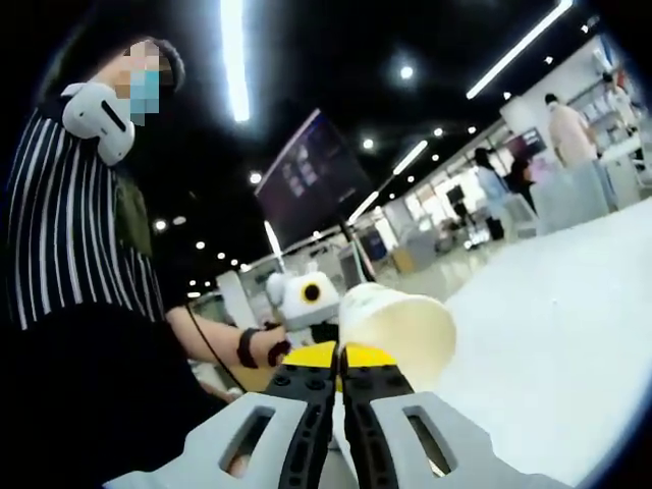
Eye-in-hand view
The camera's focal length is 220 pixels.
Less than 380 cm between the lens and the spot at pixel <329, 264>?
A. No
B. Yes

A.

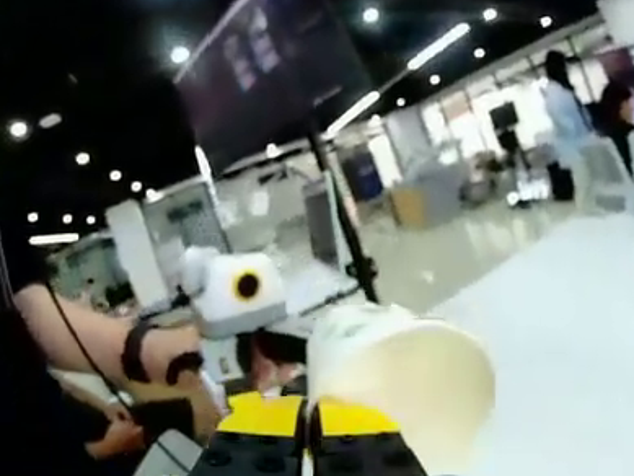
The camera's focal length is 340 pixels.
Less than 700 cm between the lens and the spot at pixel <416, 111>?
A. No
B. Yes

B.

